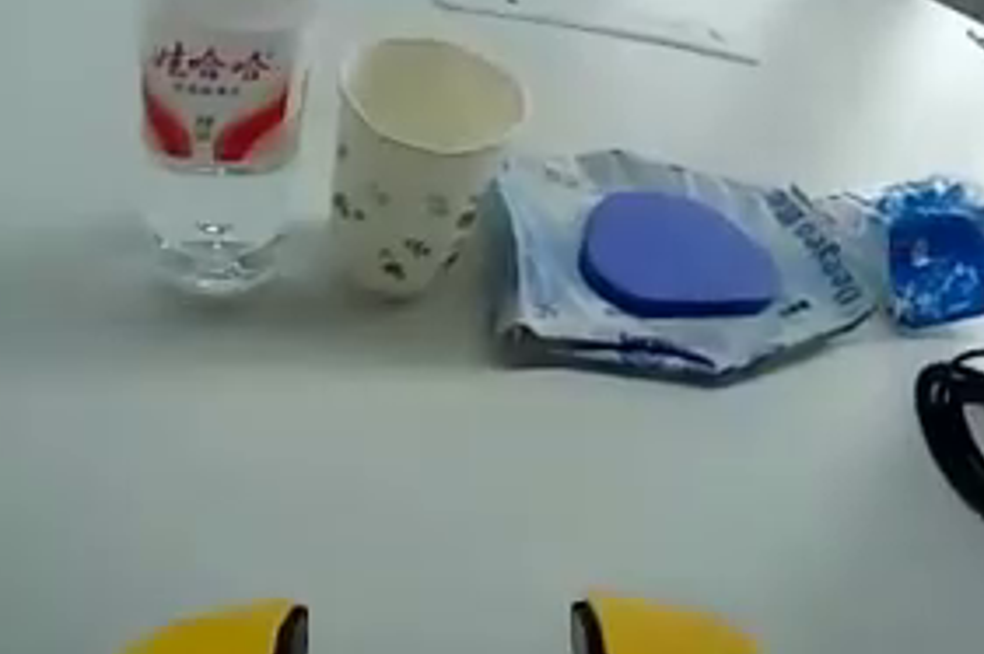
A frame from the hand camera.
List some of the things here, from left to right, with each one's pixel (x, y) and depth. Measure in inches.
white paper cup: [425, 124], 11.0 in
blue white plastic package: [548, 313], 11.2 in
blue oval object: [646, 253], 12.6 in

